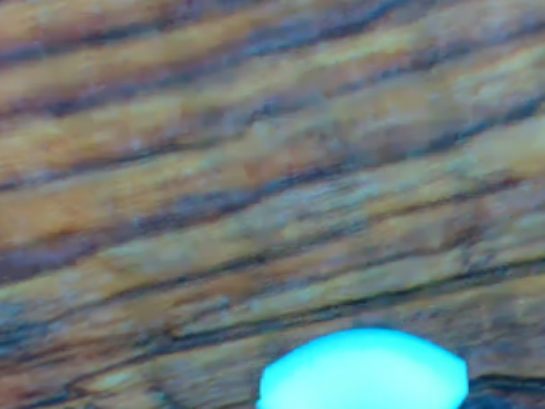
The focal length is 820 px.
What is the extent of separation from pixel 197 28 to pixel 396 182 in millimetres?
86

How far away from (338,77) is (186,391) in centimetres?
12.1

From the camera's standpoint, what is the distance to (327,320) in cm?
28.3

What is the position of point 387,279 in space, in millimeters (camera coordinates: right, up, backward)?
(40, -26, -281)

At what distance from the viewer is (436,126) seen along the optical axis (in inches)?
10.99

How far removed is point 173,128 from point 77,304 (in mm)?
69

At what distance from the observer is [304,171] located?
0.933 feet

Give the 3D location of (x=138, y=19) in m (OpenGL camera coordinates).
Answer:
(-0.045, 0.063, -0.290)

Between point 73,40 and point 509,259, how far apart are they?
16.7 cm

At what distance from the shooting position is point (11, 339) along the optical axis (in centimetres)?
29.5

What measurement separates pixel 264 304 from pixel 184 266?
0.100 feet

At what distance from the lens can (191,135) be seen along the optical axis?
0.946ft

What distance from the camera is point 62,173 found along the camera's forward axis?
11.54 inches

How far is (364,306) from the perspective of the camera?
28.2 centimetres

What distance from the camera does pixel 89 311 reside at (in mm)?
293

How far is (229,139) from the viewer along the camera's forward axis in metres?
0.29

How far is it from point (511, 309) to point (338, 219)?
0.07m

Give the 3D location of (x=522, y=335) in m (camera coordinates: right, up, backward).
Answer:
(0.087, -0.045, -0.276)
